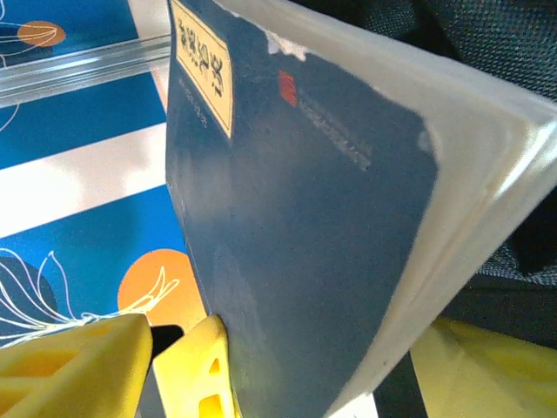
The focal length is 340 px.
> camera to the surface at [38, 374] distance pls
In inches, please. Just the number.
2.9
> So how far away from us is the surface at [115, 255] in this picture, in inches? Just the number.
23.5
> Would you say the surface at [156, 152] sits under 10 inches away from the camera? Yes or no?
no
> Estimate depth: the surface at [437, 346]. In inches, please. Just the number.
3.3
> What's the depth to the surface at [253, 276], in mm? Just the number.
111
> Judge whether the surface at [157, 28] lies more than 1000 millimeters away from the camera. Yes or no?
no
